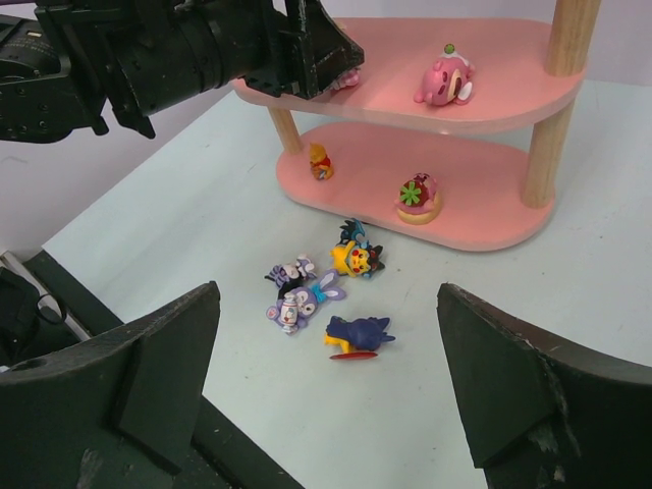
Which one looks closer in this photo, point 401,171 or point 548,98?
point 548,98

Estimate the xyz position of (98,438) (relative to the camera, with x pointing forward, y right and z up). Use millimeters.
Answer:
(73, -43, -35)

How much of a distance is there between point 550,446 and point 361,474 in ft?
1.09

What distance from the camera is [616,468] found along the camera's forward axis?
2.38 inches

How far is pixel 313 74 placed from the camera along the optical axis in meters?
0.31

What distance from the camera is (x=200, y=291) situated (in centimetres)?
13.2

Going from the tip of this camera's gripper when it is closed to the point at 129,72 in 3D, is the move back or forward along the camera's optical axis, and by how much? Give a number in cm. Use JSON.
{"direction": "forward", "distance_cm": 9.9}

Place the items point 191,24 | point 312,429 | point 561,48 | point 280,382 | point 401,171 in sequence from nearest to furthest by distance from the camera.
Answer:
point 191,24 → point 561,48 → point 312,429 → point 280,382 → point 401,171

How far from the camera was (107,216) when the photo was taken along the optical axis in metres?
0.70

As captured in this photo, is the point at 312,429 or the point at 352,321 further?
the point at 352,321

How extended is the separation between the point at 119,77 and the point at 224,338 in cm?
31.8

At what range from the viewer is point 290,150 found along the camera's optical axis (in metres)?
0.62

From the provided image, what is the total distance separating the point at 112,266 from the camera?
0.61 m

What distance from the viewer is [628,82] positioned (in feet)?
1.94

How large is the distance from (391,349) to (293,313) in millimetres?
113

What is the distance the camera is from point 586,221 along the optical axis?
0.46 metres

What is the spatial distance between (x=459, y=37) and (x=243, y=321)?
40.0cm

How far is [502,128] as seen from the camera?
325 millimetres

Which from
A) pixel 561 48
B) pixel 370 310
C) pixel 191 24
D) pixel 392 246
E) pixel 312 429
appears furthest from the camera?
pixel 392 246

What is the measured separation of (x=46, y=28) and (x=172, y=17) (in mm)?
72

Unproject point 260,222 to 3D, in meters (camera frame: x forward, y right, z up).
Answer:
(0.591, -0.104, 0.037)

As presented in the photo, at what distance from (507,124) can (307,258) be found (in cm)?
26.8

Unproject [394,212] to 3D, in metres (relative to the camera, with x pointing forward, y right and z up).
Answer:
(0.502, 0.081, 0.044)

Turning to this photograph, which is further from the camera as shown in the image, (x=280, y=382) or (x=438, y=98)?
(x=280, y=382)

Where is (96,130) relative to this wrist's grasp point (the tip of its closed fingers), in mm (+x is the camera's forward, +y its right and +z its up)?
(118, -158, 96)

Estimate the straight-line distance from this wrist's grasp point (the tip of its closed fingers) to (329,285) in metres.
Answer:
0.33

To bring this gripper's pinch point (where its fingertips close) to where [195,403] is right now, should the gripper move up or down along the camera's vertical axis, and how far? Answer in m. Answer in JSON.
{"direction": "down", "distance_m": 0.032}
